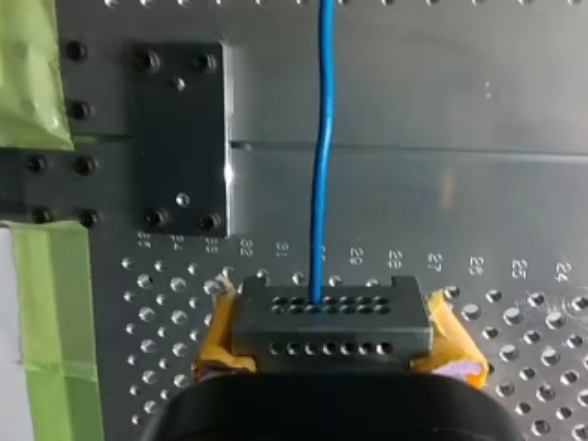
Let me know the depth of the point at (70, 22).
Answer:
It's 11.7 inches away.
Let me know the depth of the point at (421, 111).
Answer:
It's 10.3 inches away.
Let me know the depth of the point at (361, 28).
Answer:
It's 10.3 inches away.
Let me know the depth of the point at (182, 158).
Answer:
It's 11.5 inches away.
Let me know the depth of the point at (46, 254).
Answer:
It's 13.0 inches away.
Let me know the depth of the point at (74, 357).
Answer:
It's 13.5 inches away.
